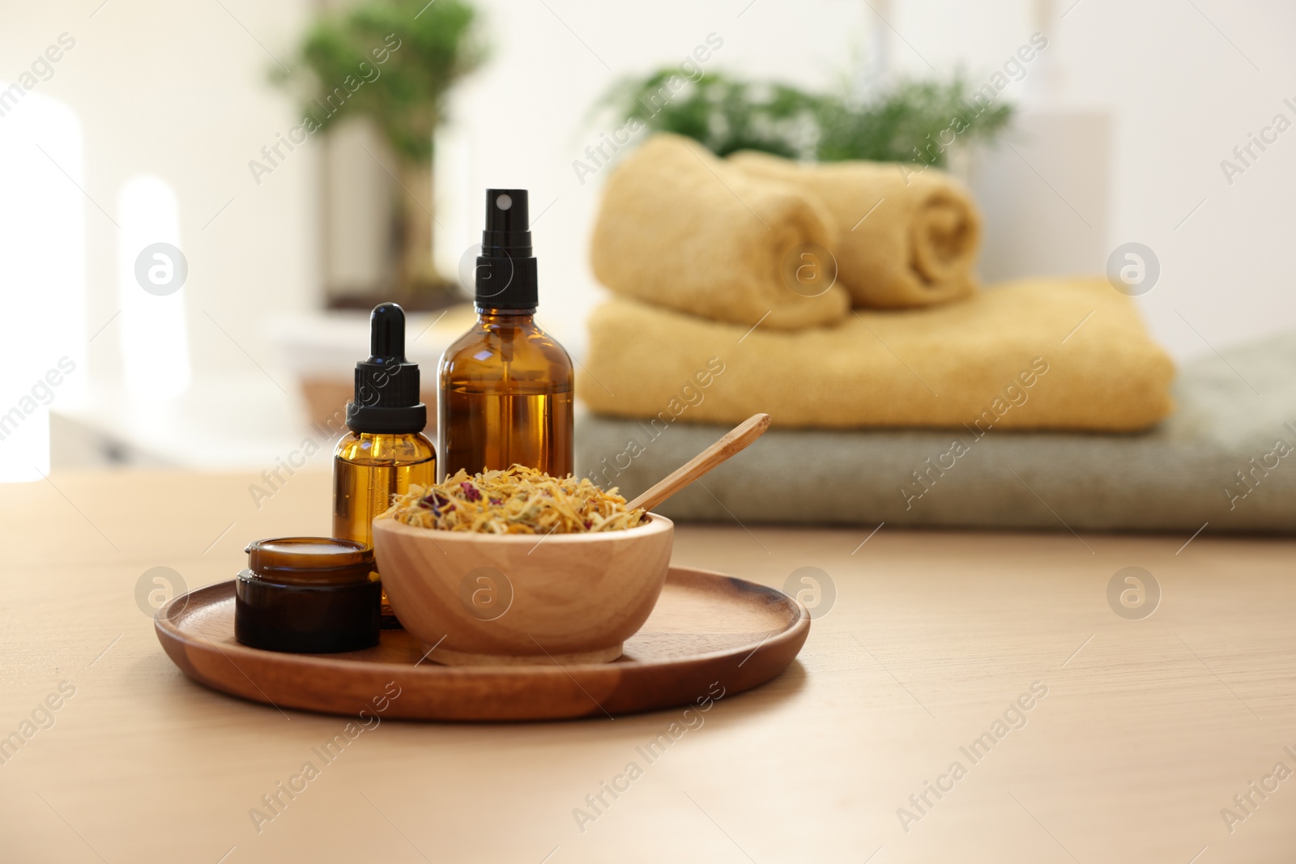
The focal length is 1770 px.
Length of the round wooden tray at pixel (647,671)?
20.7 centimeters

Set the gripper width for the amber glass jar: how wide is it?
5.2 centimeters

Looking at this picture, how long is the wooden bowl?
9.1 centimeters

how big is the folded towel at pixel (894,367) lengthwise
31.4 centimeters

